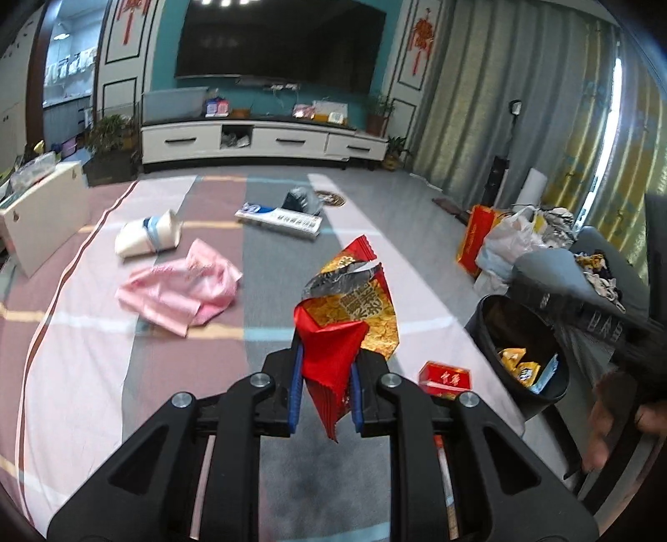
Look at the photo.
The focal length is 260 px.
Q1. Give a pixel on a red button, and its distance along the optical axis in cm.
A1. This image doesn't seem to have a red button in it.

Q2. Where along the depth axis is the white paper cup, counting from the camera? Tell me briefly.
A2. The depth is 27.2 cm.

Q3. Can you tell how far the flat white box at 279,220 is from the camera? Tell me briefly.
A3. Around 38.2 cm.

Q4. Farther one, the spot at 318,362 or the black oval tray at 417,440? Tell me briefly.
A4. I can't tell, because I don't see any black oval tray.

